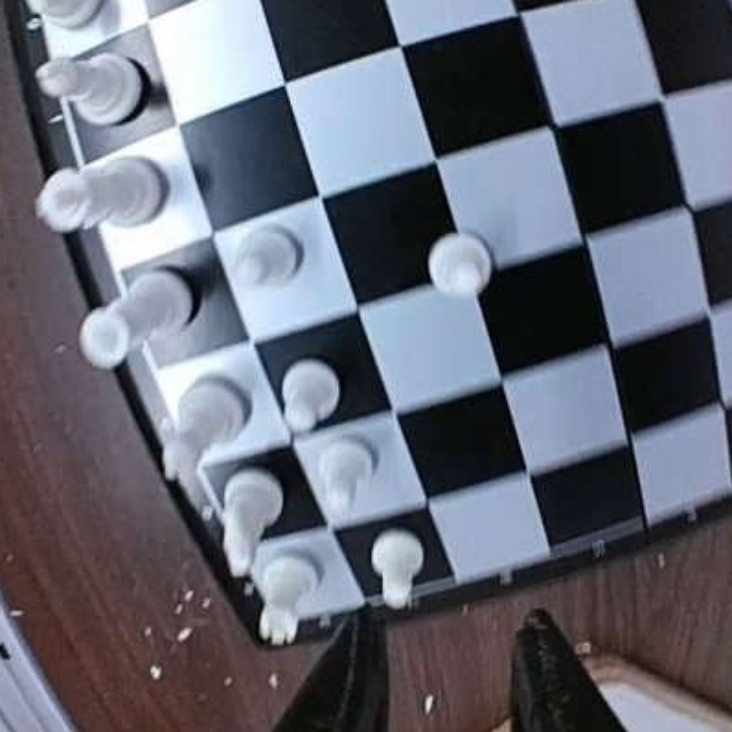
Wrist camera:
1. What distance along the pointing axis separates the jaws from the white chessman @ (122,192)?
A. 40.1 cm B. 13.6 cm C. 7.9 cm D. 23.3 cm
C
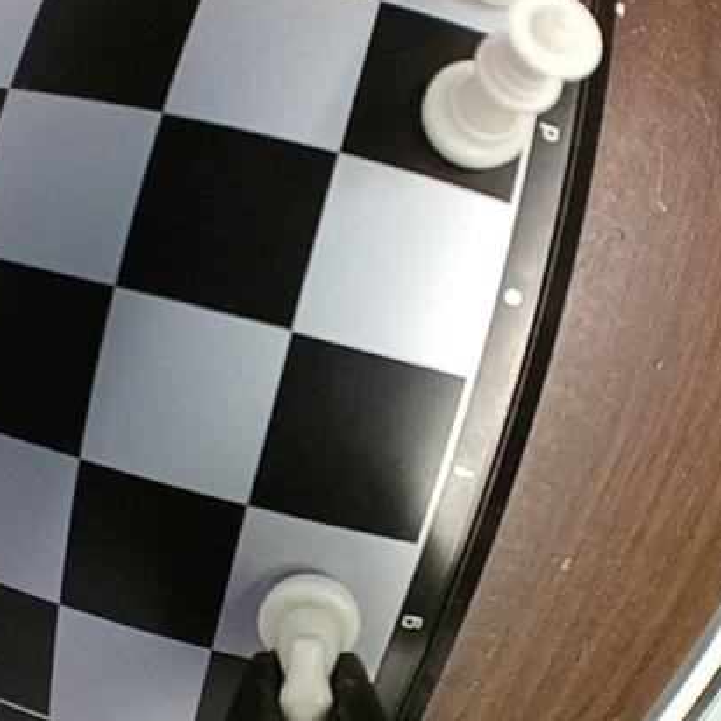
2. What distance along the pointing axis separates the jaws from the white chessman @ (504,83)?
1.5 cm.
